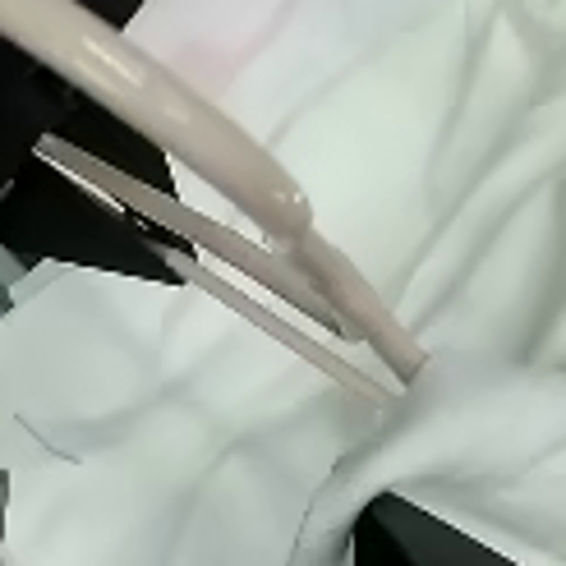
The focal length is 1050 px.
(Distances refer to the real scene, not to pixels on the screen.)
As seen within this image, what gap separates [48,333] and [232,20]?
0.169 meters

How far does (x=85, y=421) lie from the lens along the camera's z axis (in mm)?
491

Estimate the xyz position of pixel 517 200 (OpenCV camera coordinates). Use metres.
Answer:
(0.091, -0.032, 0.433)

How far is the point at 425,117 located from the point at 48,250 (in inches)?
8.54

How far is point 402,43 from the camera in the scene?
0.468m

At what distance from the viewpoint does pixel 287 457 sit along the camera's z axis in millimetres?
454

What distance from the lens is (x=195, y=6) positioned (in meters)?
0.502

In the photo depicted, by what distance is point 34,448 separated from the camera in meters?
0.500

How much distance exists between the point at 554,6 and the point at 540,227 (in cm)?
8.6

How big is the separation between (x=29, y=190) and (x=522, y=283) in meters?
0.214

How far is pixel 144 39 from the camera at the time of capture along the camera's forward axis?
1.672 feet

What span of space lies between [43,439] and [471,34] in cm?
26.4

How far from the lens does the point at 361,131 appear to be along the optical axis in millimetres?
467

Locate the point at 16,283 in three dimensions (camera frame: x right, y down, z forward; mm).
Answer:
(-131, -1, 512)

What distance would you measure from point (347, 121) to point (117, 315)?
13.6 centimetres

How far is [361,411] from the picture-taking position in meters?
0.448

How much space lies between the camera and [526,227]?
42.4cm

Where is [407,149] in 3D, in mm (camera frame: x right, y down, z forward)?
(51, -55, 459)
